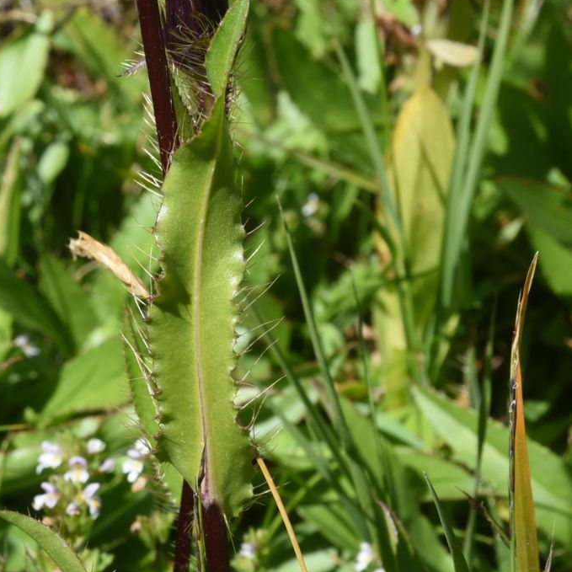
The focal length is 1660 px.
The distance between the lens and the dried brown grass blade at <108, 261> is 332 millimetres.
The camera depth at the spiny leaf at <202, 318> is 322 millimetres.
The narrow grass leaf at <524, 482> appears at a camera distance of 348 millimetres.
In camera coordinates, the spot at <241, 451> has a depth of 326 millimetres.
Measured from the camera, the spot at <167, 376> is 324 millimetres away.
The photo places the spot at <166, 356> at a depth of 323 millimetres.
